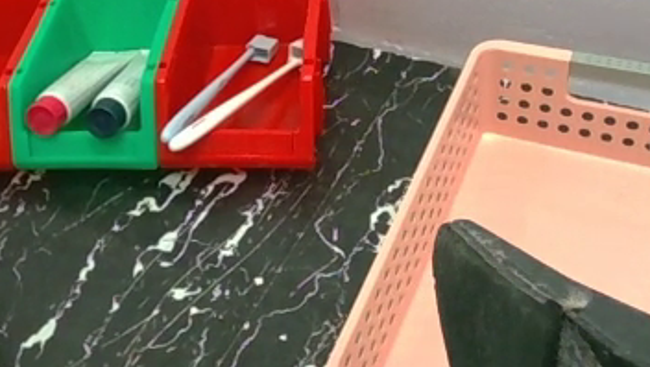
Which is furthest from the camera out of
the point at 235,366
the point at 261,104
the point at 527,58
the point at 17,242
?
the point at 261,104

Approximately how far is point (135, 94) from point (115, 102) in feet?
0.080

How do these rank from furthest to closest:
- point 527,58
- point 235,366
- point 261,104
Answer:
point 261,104
point 527,58
point 235,366

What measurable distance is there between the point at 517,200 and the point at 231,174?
8.46 inches

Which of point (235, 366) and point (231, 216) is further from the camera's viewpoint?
point (231, 216)

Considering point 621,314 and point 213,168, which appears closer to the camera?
point 621,314

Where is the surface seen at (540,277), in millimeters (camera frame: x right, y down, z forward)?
(29, 13, 113)

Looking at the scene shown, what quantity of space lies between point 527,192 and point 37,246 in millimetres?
365

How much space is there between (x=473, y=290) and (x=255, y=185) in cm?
49.6

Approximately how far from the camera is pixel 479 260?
4.96 inches

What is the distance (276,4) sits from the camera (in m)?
0.686

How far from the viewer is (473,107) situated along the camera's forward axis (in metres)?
0.588

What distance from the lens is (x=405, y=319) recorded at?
526mm

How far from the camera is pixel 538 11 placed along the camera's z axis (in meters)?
0.635

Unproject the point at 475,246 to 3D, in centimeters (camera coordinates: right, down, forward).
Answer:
(2.3, 1.0, 13.0)

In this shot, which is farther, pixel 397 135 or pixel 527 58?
pixel 397 135

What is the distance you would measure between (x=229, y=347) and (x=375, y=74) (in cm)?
28.1

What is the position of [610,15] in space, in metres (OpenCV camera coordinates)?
(0.211, -0.126, 0.612)

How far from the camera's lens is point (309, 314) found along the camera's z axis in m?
0.540

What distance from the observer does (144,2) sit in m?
0.691

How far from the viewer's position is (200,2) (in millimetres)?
676

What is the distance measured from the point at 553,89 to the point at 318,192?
0.601 feet

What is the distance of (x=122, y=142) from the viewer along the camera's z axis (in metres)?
0.601
